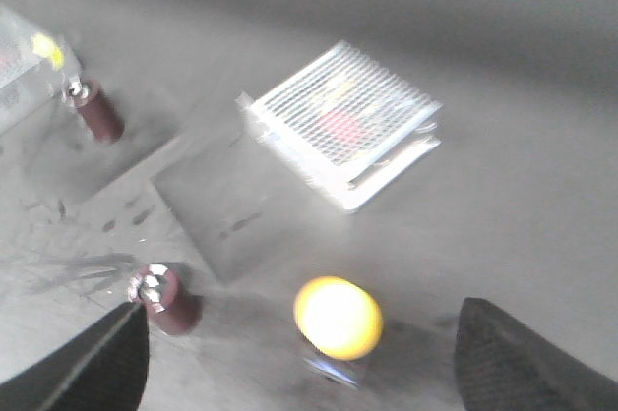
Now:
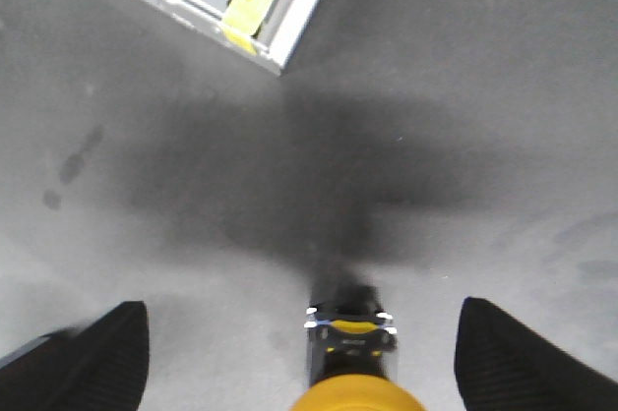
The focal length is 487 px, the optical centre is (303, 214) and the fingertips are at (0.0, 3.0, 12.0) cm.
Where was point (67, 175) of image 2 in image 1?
[236, 227]
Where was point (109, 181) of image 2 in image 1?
[253, 235]
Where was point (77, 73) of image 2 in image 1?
[259, 190]
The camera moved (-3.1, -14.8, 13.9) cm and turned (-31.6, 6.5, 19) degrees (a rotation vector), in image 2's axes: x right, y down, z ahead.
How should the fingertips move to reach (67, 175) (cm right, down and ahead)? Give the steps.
In image 1: (236, 227)
Lens distortion: small
With the camera's turn undone = (236, 227) rotated by (31.6, -6.5, -19) degrees = (124, -28)
Disparity in y = -28 − 175 = -203 px
Pixels from centre = -28 − 214 = -242 px
Depth = (focal length × move down − pixels from centre × move ahead) / disparity = (487 × (-14.8) − (-242) × 13.9) / (-203) = (-7207.6 − (-3363.8)) / (-203) = -3843.8 / (-203) = 18.9 cm
Right of the camera = (x − centre x) × depth / focal length = (67 − 303) × 18.9 / 487 = -9.2 cm
Down from the camera = (y − centre y) × depth / focal length = (175 − 214) × 18.9 / 487 = -1.5 cm
From the fingertips = (right, down, depth) − fingertips = (-9.2, -1.5, 18.9) − (0.0, 3.0, 12.0) = (-9.2, -4.5, 6.9) cm
Would the fingertips close on that exact spot? no
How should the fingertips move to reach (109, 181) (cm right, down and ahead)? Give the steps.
In image 1: (253, 235)
Lens distortion: small
With the camera's turn undone = (253, 235) rotated by (31.6, -6.5, -19) degrees = (147, -25)
Disparity in y = -25 − 181 = -206 px
Pixels from centre = -25 − 214 = -239 px
Depth = (focal length × move down − pixels from centre × move ahead) / disparity = (487 × (-14.8) − (-239) × 13.9) / (-206) = (-7207.6 − (-3322.1)) / (-206) = -3885.5 / (-206) = 18.9 cm
Right of the camera = (x − centre x) × depth / focal length = (109 − 303) × 18.9 / 487 = -7.5 cm
Down from the camera = (y − centre y) × depth / focal length = (181 − 214) × 18.9 / 487 = -1.3 cm
From the fingertips = (right, down, depth) − fingertips = (-7.5, -1.3, 18.9) − (0.0, 3.0, 12.0) = (-7.5, -4.3, 6.9) cm
Would the fingertips close on that exact spot? no
